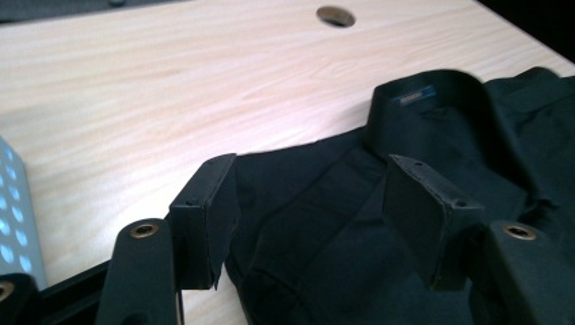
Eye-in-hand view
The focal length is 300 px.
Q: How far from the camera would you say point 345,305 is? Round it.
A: ~16 centimeters
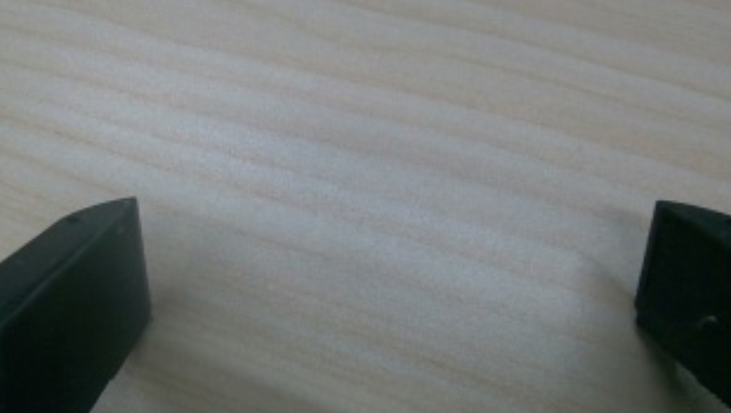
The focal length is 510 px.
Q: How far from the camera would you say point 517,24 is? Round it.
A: ~13 centimeters
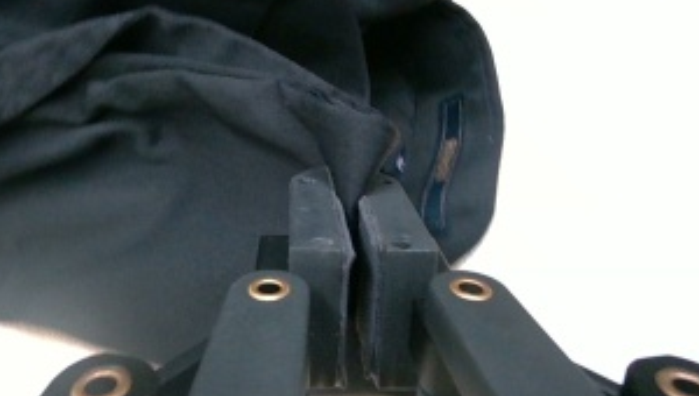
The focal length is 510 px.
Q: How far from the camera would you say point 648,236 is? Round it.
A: ~19 centimeters
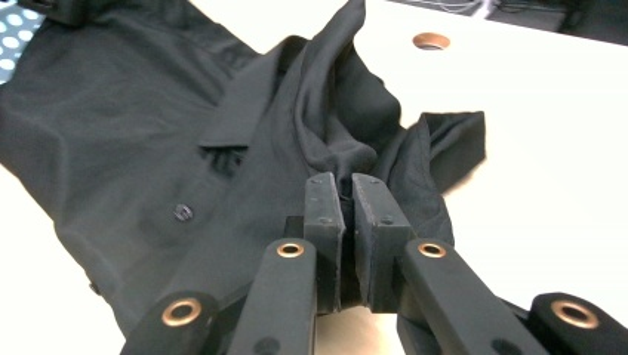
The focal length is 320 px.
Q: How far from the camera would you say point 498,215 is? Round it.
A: ~22 centimeters
